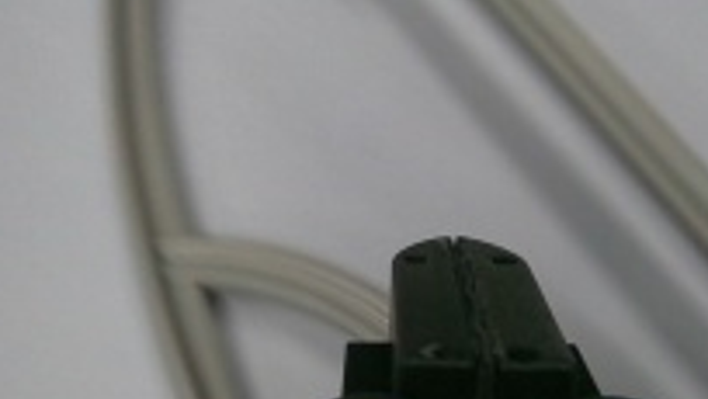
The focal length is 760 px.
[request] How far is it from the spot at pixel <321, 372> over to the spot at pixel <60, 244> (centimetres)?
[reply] They're about 6cm apart.
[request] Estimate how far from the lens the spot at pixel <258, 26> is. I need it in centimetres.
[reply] The spot at pixel <258, 26> sits about 19cm away.
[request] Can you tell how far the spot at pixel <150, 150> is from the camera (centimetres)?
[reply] Estimated at 17cm.
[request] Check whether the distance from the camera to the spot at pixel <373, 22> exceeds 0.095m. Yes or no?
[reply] yes
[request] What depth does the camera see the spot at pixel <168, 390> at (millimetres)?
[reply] 146mm, roughly.
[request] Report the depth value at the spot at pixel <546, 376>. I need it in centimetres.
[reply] It's roughly 7cm from the lens.
